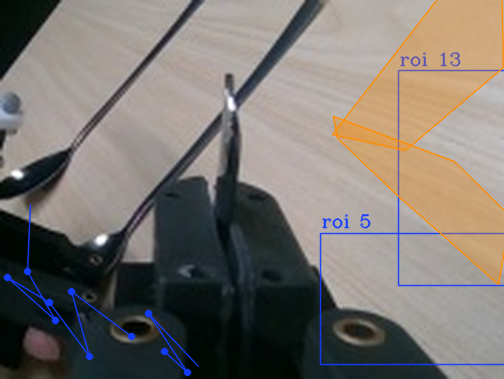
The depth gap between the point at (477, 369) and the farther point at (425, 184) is 4 cm.
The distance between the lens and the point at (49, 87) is 43 cm.
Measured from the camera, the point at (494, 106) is 19 cm away.
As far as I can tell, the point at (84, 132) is 35 cm from the camera.
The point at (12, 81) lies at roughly 49 cm from the camera.
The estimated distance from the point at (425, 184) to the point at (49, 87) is 31 cm.
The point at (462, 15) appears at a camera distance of 22 cm.
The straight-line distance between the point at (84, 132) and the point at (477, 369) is 26 cm.
